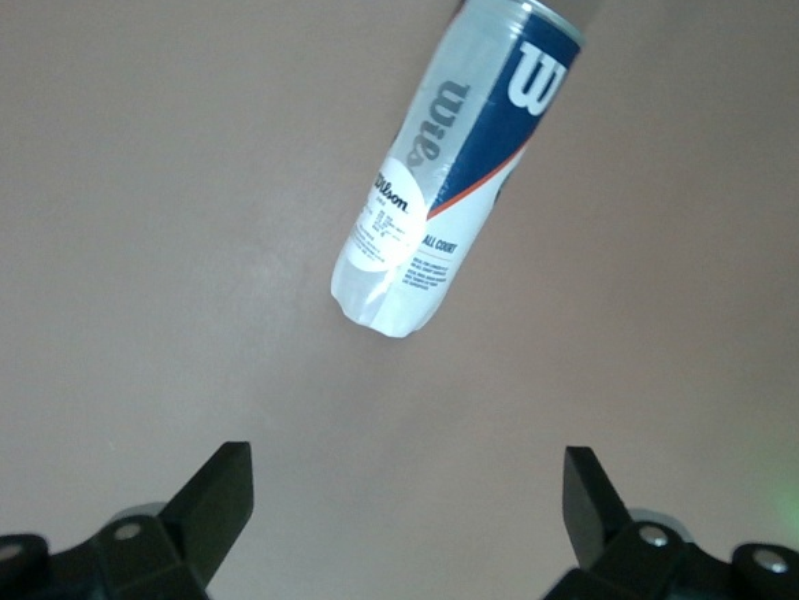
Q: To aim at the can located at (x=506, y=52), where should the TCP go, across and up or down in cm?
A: right: 4, up: 17
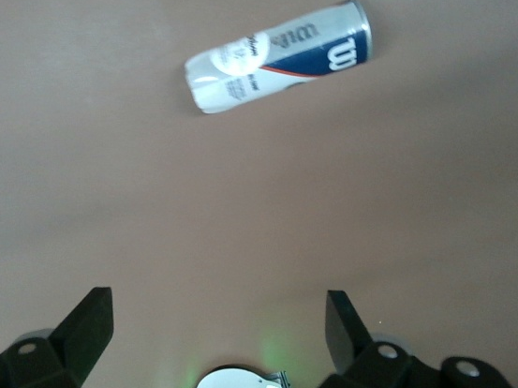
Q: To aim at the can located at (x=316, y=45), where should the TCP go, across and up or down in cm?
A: right: 9, up: 18
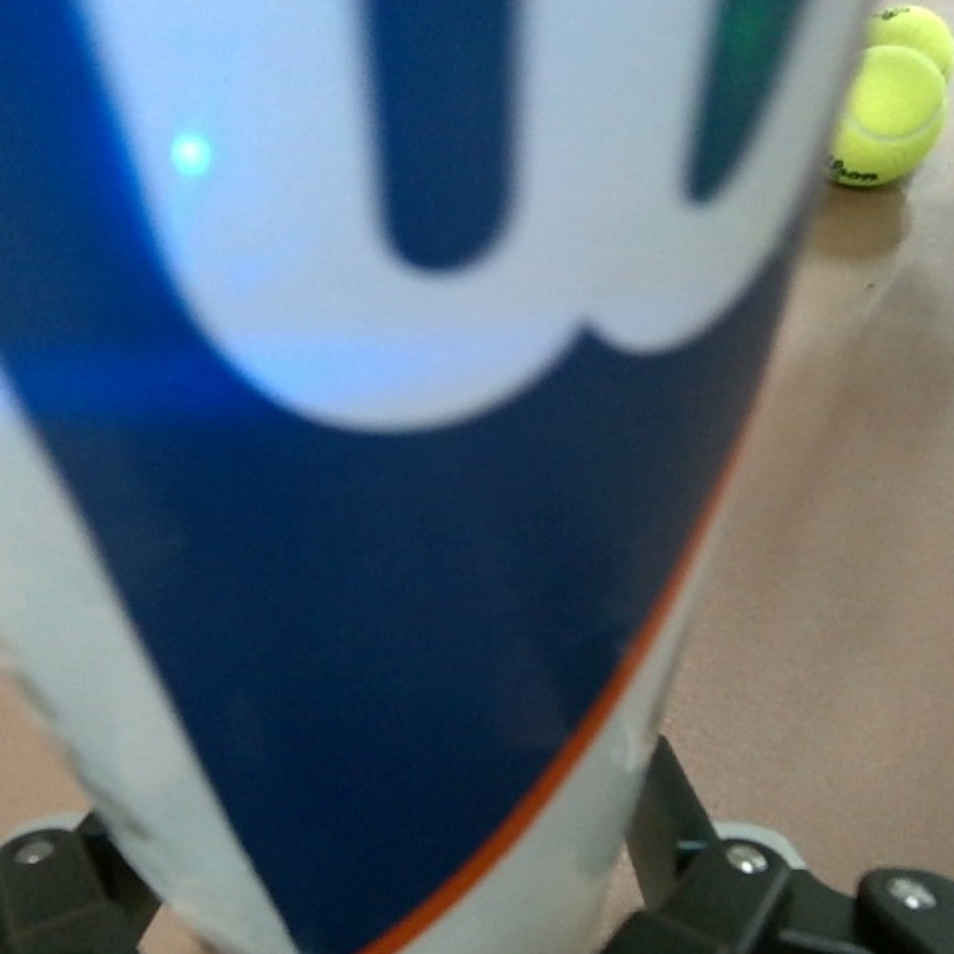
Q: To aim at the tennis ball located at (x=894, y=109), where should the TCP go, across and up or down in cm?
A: right: 22, up: 23
